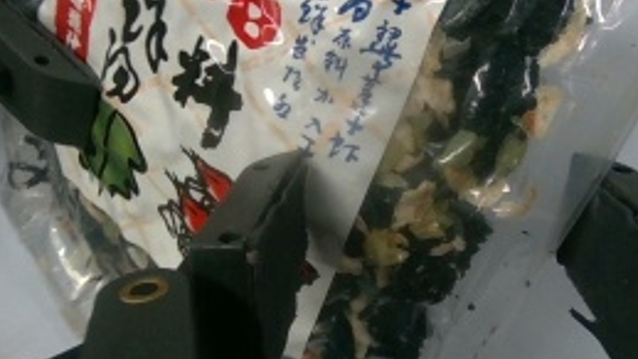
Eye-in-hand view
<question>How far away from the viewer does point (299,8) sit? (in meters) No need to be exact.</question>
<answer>About 0.11 m</answer>
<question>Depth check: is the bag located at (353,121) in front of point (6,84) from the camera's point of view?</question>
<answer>Yes</answer>
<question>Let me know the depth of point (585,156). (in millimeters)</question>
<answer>About 79 mm</answer>
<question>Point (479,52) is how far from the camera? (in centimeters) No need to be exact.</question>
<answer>About 10 cm</answer>
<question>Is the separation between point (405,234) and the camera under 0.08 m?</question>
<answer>No</answer>
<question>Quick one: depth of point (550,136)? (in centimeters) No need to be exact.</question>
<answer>About 8 cm</answer>
